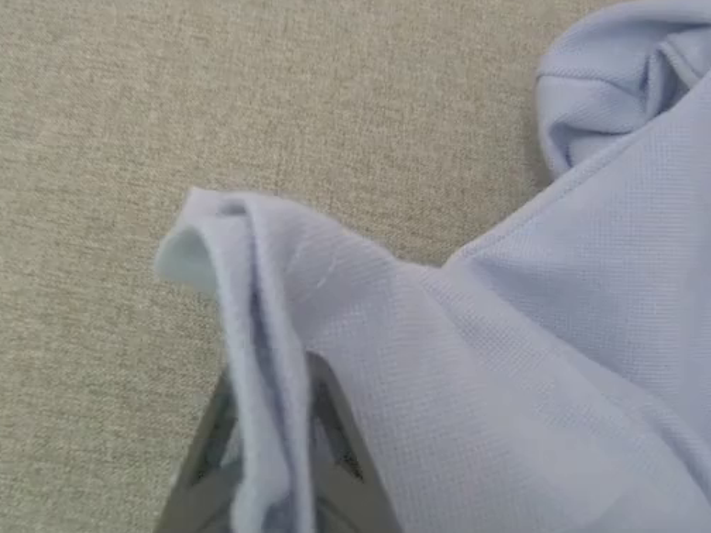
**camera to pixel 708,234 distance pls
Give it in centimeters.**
16.7 cm

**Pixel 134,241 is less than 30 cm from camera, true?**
yes

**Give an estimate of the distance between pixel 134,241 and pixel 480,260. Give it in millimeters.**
91 mm

